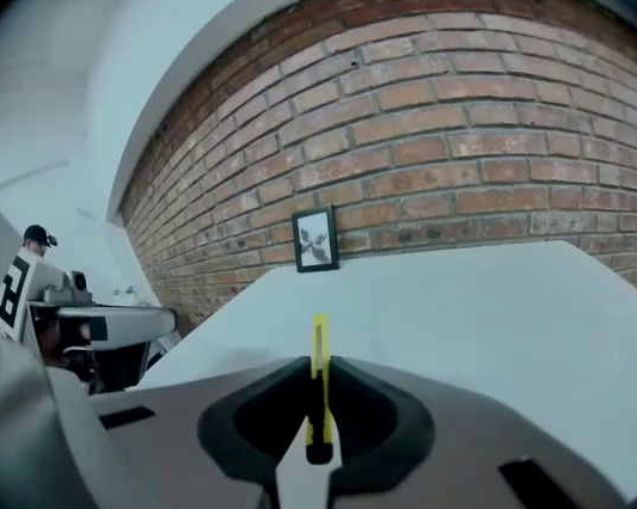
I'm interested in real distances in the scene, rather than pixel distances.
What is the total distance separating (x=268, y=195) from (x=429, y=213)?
0.402 meters

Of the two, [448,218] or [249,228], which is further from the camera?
[249,228]

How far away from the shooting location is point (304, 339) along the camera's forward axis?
0.225 m

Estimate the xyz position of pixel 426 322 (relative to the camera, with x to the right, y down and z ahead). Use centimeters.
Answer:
(13.3, 8.2, 19.2)

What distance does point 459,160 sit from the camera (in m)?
0.281

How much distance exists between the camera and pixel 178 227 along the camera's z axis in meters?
0.722

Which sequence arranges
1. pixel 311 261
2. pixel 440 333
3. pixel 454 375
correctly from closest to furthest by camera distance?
pixel 454 375, pixel 440 333, pixel 311 261

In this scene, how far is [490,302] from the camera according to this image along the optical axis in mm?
176

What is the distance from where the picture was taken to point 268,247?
1.793ft

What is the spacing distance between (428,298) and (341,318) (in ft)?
0.431

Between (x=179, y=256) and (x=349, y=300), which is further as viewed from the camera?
(x=179, y=256)

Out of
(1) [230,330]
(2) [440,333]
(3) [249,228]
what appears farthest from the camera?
(3) [249,228]

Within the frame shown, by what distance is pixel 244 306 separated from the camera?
36.1cm

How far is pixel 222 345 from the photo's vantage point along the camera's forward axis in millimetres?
251

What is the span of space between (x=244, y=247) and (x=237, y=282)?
172 mm

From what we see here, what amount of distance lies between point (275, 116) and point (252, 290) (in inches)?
17.30

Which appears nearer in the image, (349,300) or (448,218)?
(349,300)

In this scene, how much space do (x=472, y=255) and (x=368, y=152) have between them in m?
0.299

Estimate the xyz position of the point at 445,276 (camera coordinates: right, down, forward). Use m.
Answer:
(0.213, 0.034, 0.263)

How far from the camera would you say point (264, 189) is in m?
0.478

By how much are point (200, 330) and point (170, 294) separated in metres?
1.146

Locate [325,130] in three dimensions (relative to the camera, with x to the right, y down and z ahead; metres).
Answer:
(0.014, -0.276, 0.364)

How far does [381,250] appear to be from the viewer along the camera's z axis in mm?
410
